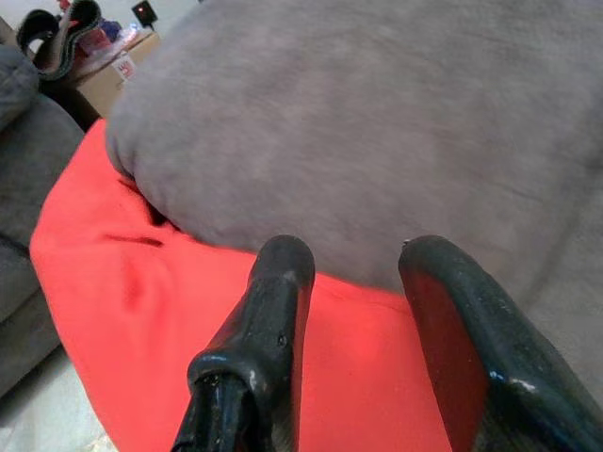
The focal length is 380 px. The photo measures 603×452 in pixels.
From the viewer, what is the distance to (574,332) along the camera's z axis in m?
0.18

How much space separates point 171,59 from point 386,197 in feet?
0.46

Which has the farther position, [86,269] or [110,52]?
[110,52]

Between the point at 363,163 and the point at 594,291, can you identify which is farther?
the point at 594,291

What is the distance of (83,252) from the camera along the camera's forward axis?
21.1 cm

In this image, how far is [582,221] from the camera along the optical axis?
19.4 centimetres

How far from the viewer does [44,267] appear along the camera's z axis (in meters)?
0.23

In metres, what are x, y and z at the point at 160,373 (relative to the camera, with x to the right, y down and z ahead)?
(-0.056, 0.060, 0.151)

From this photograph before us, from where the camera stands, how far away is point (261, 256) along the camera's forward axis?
3.58 inches

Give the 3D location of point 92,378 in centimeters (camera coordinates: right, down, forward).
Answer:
(-9.8, 7.3, 18.0)

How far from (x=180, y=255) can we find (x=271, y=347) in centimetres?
12.3

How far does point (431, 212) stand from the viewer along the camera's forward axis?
0.486 feet

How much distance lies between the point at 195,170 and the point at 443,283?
0.435ft

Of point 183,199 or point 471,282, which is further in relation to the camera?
point 183,199

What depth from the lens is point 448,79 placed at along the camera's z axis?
161 mm

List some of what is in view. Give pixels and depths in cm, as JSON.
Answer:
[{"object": "armrest", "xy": [377, 142], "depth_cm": 15.0}]

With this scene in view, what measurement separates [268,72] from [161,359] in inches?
5.13

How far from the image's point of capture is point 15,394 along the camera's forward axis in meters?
0.85
